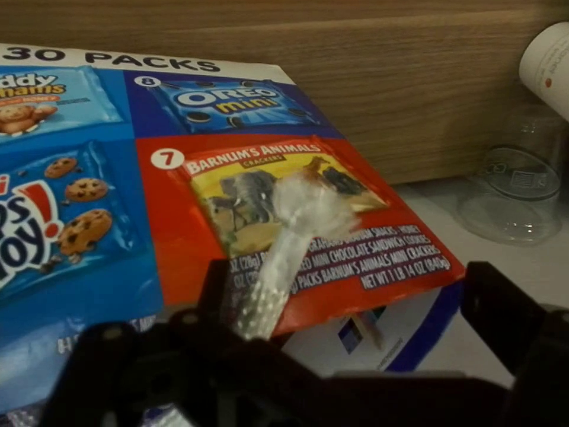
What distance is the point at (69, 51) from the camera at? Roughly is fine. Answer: ~275 mm.
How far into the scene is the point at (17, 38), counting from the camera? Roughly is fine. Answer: ~288 mm.
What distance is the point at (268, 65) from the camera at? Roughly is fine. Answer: ~335 mm.
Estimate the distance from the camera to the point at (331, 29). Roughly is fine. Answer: ~342 mm.
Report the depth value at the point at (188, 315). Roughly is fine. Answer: ~115 mm.
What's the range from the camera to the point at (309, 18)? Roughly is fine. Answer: ~333 mm.
